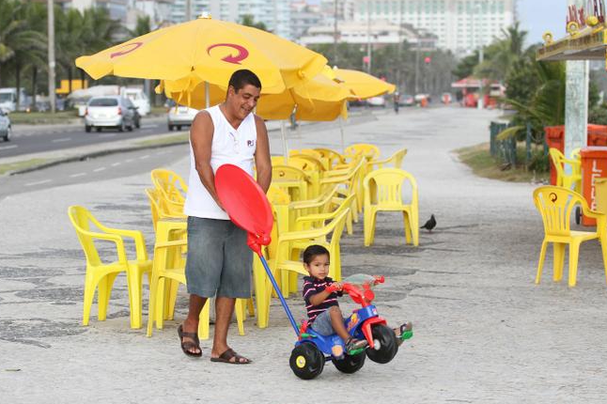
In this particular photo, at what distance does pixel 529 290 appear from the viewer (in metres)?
11.1

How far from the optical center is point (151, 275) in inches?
363

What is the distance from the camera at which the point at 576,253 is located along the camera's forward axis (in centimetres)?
1141

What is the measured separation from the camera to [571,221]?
1740 centimetres

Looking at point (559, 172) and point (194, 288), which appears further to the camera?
point (559, 172)

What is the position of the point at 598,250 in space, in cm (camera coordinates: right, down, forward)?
(312, 51, 1408)

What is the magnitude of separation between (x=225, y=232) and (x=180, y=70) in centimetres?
202

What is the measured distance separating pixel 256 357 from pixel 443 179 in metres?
18.7

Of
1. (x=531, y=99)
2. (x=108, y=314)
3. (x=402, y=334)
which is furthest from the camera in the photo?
(x=531, y=99)

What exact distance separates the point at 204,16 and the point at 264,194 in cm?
308

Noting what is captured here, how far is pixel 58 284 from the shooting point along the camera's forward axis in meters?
11.4

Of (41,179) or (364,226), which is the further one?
(41,179)

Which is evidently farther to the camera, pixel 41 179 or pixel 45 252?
pixel 41 179

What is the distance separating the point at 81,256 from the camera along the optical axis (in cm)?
1337

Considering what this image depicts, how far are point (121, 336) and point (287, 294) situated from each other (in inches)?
86.4

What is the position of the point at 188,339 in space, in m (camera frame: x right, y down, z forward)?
(-0.70, 0.84, 8.05)

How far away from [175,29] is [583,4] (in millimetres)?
12523

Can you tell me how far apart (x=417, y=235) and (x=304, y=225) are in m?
3.12

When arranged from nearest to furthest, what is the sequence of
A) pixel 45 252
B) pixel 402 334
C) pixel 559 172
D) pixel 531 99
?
1. pixel 402 334
2. pixel 45 252
3. pixel 559 172
4. pixel 531 99

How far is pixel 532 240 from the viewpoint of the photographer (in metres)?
15.0

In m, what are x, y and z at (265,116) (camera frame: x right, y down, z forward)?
(-0.44, -0.98, 15.31)

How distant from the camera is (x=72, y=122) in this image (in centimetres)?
6996

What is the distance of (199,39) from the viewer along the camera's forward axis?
9777 millimetres
